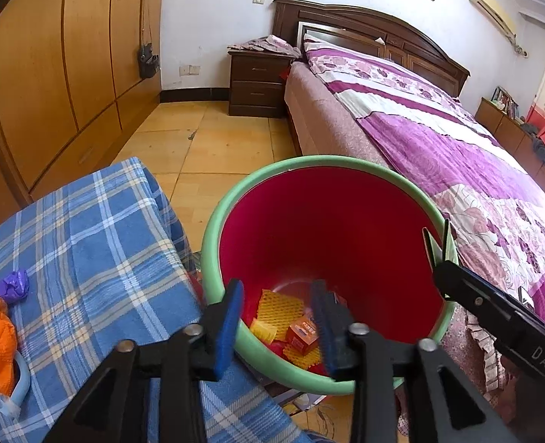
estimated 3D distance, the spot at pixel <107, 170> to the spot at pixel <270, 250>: 268 mm
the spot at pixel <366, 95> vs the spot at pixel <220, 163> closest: The spot at pixel <366, 95>
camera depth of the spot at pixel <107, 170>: 265 mm
